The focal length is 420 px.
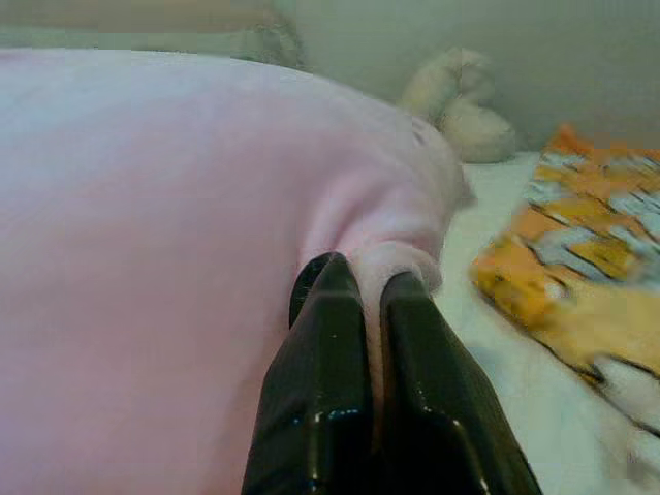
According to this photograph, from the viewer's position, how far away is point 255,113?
138 mm

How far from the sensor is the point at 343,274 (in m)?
0.086

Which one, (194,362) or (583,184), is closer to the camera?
(194,362)

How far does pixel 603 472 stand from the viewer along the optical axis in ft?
1.050

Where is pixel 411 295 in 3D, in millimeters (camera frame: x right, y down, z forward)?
(15, 9, 77)

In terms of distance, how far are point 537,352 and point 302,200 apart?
0.418 metres

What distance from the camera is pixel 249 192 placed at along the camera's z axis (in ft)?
0.385

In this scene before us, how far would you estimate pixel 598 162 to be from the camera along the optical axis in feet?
3.470

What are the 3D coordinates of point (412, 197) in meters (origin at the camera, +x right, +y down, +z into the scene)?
(0.026, -0.015, 0.131)

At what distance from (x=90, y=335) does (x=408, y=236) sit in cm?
7.9

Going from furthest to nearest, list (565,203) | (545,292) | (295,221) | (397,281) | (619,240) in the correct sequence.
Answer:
(565,203)
(619,240)
(545,292)
(295,221)
(397,281)

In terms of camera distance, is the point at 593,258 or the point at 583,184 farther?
the point at 583,184

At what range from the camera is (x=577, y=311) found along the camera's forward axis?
0.455m

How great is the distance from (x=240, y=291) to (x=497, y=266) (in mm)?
534

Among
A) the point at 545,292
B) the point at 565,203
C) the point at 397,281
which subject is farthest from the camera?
the point at 565,203

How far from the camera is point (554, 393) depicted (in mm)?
395

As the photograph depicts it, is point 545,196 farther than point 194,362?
Yes

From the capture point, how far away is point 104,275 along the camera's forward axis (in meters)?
0.091

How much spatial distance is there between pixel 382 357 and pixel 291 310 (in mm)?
24

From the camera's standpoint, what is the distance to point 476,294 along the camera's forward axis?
22.49 inches

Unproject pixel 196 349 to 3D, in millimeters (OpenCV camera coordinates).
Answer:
(-28, 22, 89)
